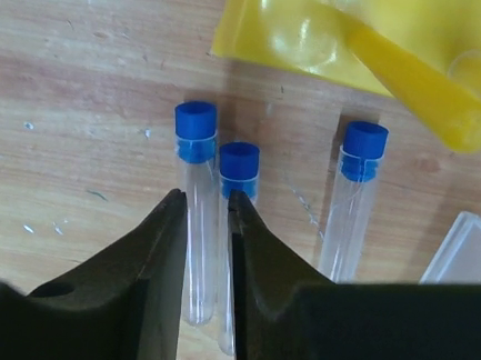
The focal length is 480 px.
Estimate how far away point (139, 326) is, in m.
0.071
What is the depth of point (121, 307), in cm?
6.2
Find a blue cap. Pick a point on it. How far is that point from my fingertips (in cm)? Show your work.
Where the fingertips would meet: at (207, 202), depth: about 14.9 cm
Blue cap: at (367, 136), depth: about 14.5 cm
Ahead = object depth - fingertip depth = 14.5 - 14.9 = -0.4 cm
Right of the fingertips: about 4.9 cm
Down from the fingertips: about -2.1 cm
Total distance = sqrt(ahead^2 + right^2 + down^2) = sqrt((-0.4)^2 + 4.9^2 + (-2.1)^2) = 5.3 cm
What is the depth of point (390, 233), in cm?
16.9
